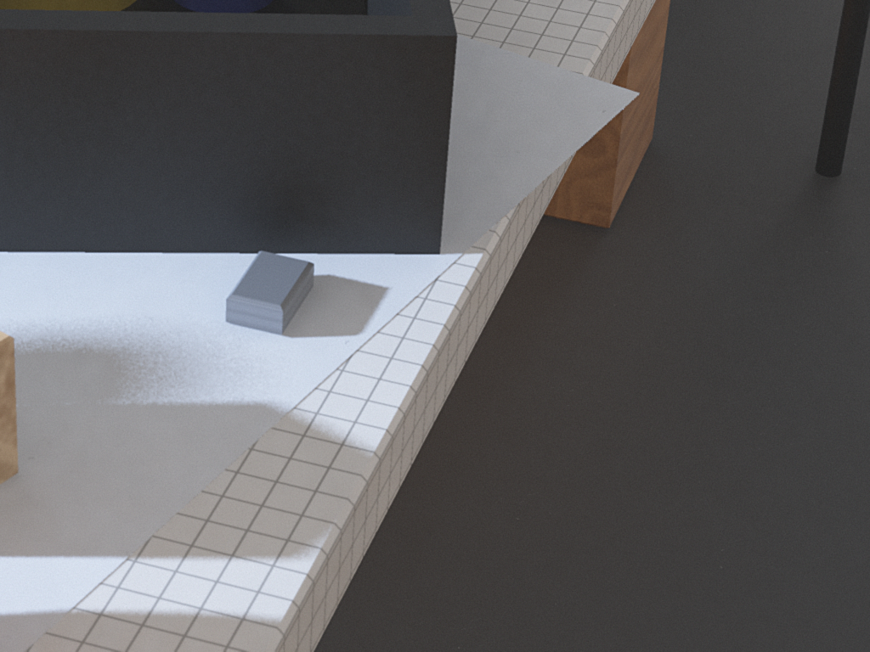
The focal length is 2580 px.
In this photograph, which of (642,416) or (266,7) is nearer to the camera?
(266,7)

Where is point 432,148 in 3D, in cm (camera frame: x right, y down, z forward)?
(-0.1, -5.2, 76.3)

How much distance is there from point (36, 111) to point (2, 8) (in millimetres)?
142

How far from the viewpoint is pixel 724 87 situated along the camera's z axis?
286.9cm

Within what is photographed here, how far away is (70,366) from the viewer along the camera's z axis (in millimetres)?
724

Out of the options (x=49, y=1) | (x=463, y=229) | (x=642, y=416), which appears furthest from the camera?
(x=642, y=416)

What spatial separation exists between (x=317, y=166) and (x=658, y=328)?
1.715 meters

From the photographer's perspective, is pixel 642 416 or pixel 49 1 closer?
pixel 49 1

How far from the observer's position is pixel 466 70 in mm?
884

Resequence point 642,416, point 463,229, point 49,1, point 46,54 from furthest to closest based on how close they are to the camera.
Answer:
point 642,416 > point 49,1 > point 463,229 > point 46,54

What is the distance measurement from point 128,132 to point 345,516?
0.475ft

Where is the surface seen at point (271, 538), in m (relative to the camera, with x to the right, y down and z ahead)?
(-0.042, 0.055, 0.666)

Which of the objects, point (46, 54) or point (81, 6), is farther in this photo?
point (81, 6)

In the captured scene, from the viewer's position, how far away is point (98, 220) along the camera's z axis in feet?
2.515

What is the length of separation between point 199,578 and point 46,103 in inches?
6.53

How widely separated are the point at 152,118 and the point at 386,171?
72 millimetres

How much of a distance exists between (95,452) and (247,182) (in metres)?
0.112

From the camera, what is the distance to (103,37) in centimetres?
73.3

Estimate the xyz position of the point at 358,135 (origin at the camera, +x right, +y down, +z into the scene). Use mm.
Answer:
(-22, -56, 758)

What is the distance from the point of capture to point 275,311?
2.420 ft

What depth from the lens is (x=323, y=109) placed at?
0.753 metres

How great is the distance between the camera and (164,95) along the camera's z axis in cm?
74.5

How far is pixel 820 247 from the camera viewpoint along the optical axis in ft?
8.531
